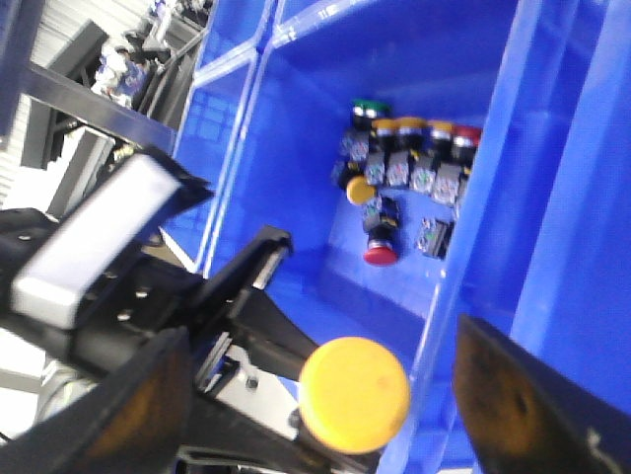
How wide is the yellow button @ 353,395 where the fingers would close on it? Answer in centimeters. Digits only.
=> 3.8
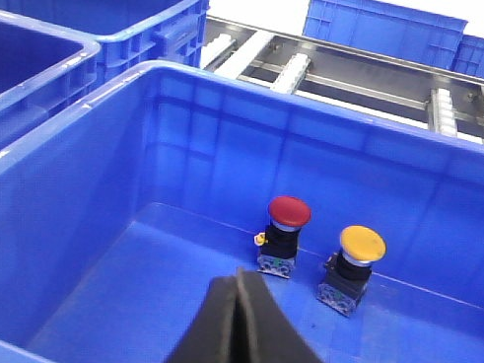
How wide is the red button @ 286,209 where the fingers would close on it? Answer in centimeters. Digits only.
=> 3.6
